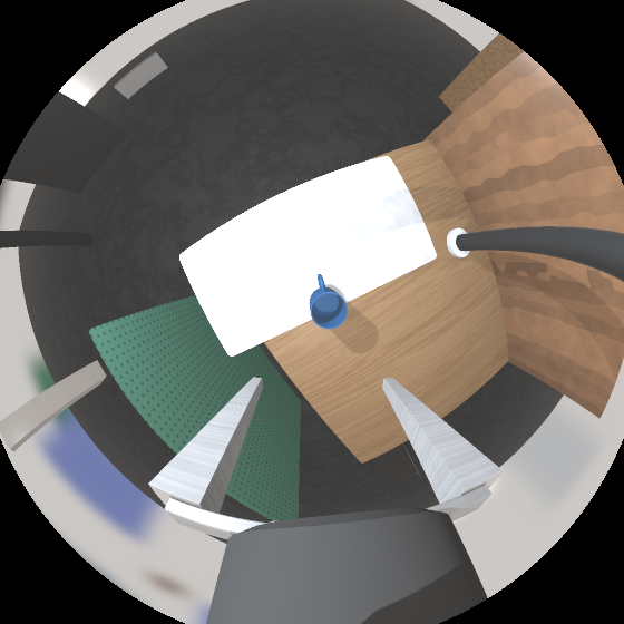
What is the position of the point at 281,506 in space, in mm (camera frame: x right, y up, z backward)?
(-112, -713, -527)

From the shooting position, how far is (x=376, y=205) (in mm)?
484

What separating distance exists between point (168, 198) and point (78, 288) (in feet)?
4.828

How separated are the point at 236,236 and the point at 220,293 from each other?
156 millimetres

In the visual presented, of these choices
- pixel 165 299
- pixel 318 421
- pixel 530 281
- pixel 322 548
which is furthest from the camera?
pixel 318 421

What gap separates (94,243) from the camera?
1081 millimetres

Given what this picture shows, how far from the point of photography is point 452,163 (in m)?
0.422

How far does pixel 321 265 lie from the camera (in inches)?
20.21

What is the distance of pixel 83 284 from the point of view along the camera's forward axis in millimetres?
1146

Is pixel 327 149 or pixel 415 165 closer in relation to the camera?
pixel 415 165

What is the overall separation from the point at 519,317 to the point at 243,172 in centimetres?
158.2

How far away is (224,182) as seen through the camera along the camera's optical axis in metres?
1.077

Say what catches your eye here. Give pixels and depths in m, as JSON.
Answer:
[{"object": "mug", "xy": [327, 306], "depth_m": 0.531}]

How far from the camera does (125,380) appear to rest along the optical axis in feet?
1.151

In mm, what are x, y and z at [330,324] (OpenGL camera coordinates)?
(40, -28, -450)

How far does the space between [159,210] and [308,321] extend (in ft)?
4.629

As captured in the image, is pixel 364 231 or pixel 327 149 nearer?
pixel 364 231

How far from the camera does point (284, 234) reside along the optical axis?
495 millimetres
